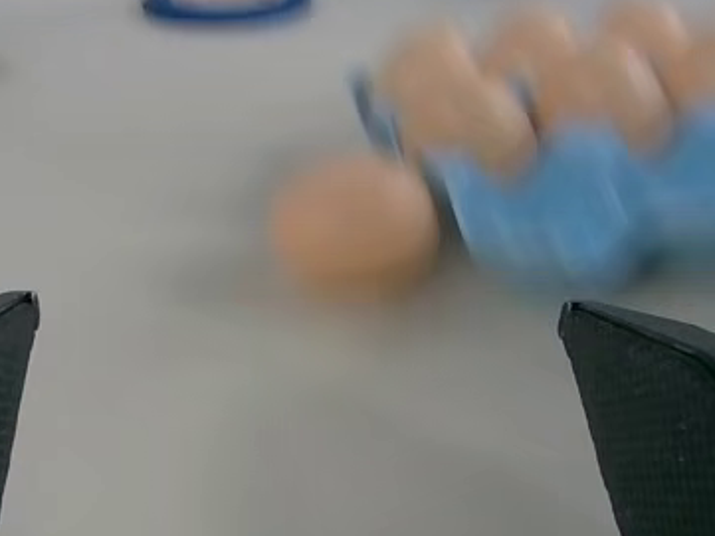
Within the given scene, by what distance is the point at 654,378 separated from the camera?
0.283 ft

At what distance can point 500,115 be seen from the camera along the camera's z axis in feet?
0.821

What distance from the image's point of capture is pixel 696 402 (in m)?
0.079

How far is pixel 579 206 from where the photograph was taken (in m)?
0.233

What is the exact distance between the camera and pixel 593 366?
100 mm

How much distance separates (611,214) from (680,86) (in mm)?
63

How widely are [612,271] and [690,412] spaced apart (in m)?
0.147

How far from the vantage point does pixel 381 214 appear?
0.728 ft

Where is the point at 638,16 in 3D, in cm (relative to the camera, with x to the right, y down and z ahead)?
(10.2, -9.3, 30.4)

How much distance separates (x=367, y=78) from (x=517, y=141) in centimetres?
6.9

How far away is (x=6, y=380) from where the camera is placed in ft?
0.284

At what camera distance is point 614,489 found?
94 millimetres

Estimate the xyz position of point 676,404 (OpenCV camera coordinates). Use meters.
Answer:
(0.031, 0.014, 0.082)

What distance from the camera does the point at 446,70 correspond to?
0.869 feet

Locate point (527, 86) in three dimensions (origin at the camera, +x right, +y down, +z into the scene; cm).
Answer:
(5.4, -5.9, 26.2)
